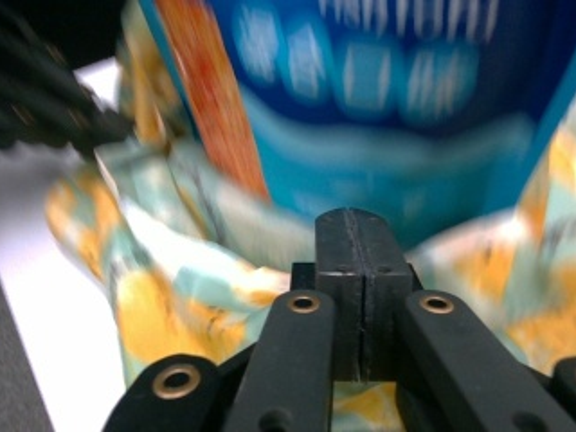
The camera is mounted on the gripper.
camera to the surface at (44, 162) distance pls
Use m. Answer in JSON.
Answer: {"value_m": 0.233}
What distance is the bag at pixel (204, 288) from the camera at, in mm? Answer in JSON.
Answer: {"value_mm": 143}
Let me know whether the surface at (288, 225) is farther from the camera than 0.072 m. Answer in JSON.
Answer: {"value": true}
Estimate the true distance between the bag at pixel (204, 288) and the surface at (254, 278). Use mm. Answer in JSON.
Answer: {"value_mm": 18}
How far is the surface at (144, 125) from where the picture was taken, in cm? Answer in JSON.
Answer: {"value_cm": 18.9}
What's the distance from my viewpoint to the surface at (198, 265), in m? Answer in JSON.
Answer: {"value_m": 0.148}
